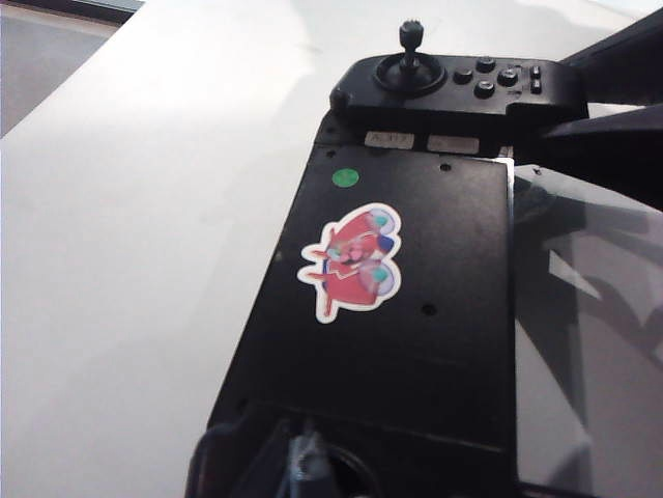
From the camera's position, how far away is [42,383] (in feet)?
0.504

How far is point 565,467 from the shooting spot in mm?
153

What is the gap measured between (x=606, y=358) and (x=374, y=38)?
0.228 metres

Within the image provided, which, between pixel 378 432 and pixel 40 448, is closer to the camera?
pixel 378 432

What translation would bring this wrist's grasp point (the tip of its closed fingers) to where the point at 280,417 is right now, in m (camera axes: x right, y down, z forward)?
(-0.006, 0.005, 0.027)

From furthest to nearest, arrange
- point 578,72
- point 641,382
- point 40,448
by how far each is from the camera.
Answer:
1. point 578,72
2. point 641,382
3. point 40,448

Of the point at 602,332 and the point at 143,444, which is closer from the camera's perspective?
the point at 143,444

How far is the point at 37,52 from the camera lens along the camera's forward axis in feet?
4.633

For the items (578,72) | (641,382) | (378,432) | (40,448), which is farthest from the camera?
(578,72)

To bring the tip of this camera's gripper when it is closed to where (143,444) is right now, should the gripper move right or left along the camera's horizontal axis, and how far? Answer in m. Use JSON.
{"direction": "left", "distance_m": 0.051}

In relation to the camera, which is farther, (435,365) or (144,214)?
(144,214)

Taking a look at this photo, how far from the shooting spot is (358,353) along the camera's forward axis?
0.135 metres

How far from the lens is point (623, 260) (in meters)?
0.208

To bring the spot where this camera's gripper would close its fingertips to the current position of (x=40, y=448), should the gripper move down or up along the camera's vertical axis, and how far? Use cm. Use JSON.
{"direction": "down", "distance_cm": 2.2}

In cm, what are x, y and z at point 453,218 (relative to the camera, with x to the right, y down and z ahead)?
(4.1, -1.1, 17.0)

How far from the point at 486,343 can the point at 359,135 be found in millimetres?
101

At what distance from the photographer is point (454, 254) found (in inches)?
6.32

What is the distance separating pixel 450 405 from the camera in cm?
12.6

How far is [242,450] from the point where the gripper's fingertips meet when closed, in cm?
2.7

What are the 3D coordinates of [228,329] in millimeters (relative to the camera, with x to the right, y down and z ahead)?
(-41, 29, 171)

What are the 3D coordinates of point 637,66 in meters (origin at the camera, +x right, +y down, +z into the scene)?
(0.126, -0.077, 0.199)

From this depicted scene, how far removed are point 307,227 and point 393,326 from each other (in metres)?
0.048

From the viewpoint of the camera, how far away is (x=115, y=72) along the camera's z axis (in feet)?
0.845

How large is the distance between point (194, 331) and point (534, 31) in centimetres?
30.2

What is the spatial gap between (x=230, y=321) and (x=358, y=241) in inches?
2.22

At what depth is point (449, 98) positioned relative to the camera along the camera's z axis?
0.192 meters

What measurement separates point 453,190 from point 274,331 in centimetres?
8.7
